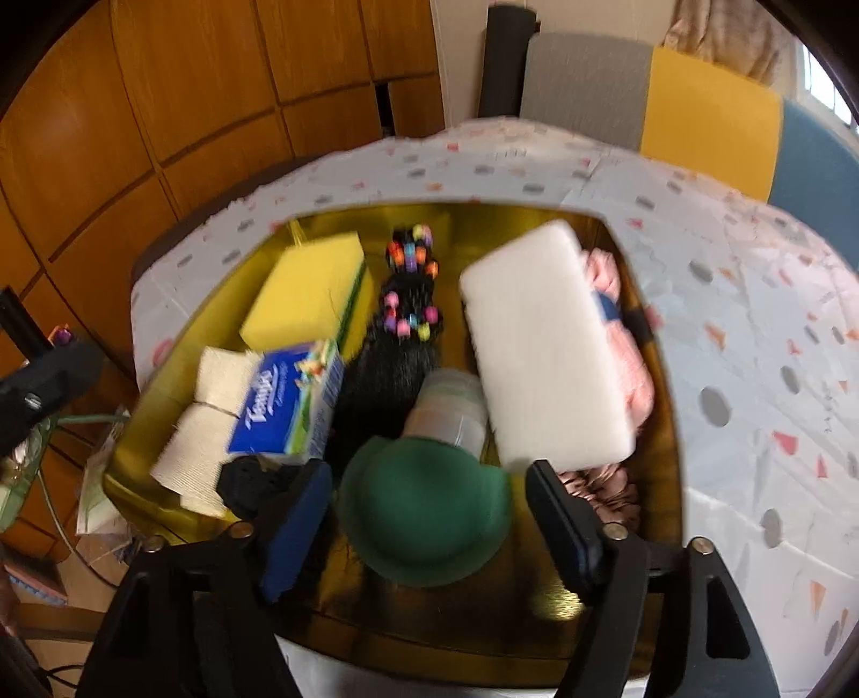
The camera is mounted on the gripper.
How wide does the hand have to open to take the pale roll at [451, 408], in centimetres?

3.3 centimetres

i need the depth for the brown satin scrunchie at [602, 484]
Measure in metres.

0.130 metres

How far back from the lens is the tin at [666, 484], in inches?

3.8 inches

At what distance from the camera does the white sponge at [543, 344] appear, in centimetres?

12.4 centimetres

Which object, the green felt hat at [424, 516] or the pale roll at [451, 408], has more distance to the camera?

The pale roll

